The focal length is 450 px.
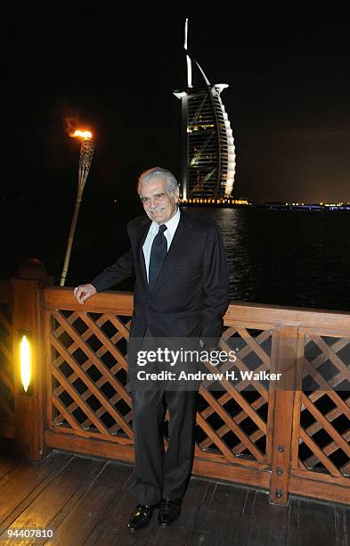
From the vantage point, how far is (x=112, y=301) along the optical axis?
2.84 metres

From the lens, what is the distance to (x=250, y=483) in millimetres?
2781

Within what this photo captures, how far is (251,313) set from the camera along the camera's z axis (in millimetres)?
2598

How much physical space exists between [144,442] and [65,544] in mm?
636

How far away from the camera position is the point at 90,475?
9.52ft

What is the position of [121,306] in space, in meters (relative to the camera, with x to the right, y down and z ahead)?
(-0.34, 0.21, 2.82)

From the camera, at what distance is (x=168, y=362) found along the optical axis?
234 cm

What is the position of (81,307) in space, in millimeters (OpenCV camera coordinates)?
(-614, 225, 2939)

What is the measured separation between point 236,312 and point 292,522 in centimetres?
121

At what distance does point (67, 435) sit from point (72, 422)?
97 millimetres

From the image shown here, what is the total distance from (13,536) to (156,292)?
4.89 ft

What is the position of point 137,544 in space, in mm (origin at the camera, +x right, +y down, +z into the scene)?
(-196, 1419, 2342)

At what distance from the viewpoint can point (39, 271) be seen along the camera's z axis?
2982mm

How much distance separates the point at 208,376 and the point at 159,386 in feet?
1.82

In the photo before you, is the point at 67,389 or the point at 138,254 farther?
the point at 67,389

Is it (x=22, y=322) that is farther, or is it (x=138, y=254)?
(x=22, y=322)

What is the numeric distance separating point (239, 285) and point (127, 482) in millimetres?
24748

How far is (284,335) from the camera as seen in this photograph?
257 centimetres

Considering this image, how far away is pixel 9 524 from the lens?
244 centimetres

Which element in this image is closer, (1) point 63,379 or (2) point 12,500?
(2) point 12,500

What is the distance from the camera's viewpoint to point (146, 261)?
2393 millimetres
